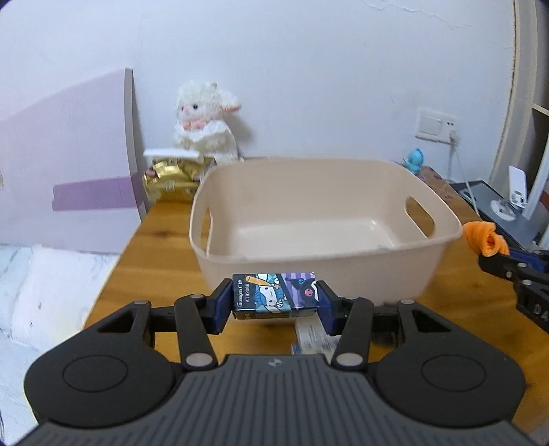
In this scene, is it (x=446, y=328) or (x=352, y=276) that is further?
(x=352, y=276)

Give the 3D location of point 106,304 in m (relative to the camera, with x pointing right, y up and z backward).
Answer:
(-0.232, -0.112, -0.287)

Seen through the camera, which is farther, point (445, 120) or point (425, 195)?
point (445, 120)

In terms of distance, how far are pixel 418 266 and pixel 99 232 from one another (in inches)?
32.51

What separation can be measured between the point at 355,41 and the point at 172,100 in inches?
19.38

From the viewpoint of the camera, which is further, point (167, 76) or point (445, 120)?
point (445, 120)

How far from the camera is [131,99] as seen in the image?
56.6 centimetres

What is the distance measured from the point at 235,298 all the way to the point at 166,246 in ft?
0.988

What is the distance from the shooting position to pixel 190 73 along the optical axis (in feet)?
1.778

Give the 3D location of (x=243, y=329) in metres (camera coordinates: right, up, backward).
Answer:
(-0.035, -0.121, -0.275)

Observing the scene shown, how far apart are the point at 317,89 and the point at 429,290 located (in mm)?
517

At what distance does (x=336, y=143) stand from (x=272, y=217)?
0.363 m

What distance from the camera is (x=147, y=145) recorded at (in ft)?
2.138

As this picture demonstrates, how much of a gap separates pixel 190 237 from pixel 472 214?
59.4cm

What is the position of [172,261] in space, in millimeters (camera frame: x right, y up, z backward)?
(-154, -58, -362)

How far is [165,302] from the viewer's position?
0.301 metres

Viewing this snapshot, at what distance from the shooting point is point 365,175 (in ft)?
1.276

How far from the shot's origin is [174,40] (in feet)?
1.590

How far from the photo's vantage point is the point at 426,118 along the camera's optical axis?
596 millimetres

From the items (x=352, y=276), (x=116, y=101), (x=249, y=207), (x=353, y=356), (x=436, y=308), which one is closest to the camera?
(x=353, y=356)

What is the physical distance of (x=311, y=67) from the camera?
21.29 inches

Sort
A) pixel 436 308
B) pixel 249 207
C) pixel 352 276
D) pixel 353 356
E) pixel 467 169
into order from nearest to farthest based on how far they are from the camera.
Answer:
pixel 353 356 → pixel 352 276 → pixel 436 308 → pixel 249 207 → pixel 467 169

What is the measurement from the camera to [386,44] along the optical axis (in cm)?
48.9
